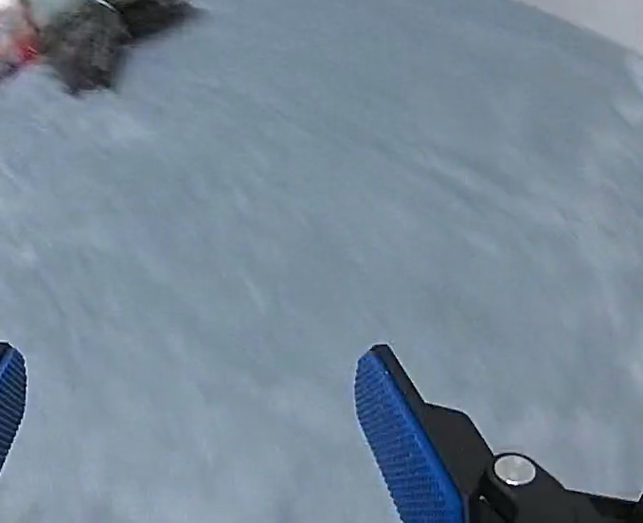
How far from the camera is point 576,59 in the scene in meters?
0.532

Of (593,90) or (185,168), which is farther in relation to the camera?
(593,90)

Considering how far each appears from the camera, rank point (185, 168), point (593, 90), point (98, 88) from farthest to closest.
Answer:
point (593, 90)
point (98, 88)
point (185, 168)

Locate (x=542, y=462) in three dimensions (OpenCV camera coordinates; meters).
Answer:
(0.123, 0.108, 0.287)

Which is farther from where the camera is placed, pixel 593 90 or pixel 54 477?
pixel 593 90

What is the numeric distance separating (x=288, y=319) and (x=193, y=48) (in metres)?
0.265

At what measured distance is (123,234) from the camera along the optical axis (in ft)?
1.100

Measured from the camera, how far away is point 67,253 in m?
0.321

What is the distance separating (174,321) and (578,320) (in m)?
0.246

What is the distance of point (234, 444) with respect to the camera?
0.272 metres

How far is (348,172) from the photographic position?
1.281 feet

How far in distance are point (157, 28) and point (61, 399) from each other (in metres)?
0.342

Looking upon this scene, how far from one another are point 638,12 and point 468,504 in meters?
1.208

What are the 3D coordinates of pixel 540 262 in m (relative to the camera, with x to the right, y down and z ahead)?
(0.145, 0.003, 0.366)

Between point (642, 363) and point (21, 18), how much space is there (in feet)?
1.722

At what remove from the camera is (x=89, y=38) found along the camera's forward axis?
393 millimetres

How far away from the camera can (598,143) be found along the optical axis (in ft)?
1.482

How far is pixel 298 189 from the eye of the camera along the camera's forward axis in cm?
37.5

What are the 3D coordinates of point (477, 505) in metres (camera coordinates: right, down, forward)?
(0.025, 0.036, 0.080)

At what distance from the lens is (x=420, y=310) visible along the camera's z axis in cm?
33.4

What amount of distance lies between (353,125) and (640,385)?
271 millimetres

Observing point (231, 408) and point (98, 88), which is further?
point (98, 88)

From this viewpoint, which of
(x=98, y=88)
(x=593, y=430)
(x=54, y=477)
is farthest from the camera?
(x=98, y=88)
